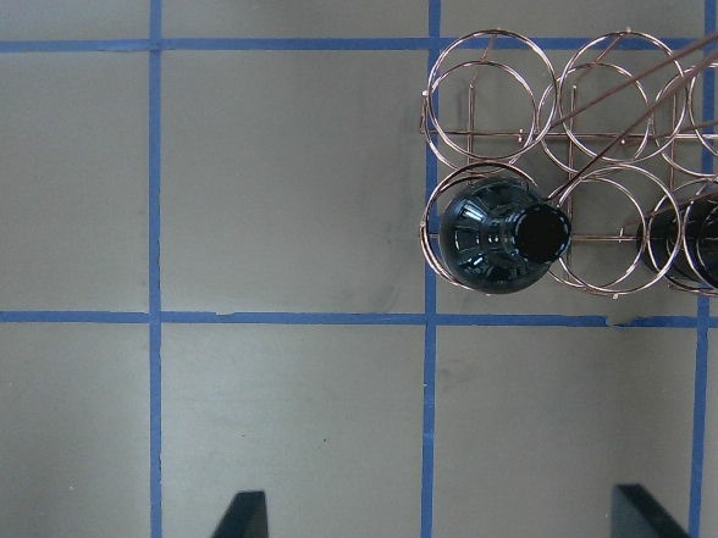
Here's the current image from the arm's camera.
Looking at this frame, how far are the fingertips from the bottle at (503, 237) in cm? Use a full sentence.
From the fingertips, the distance to the bottle at (503, 237) comes to 13 centimetres.
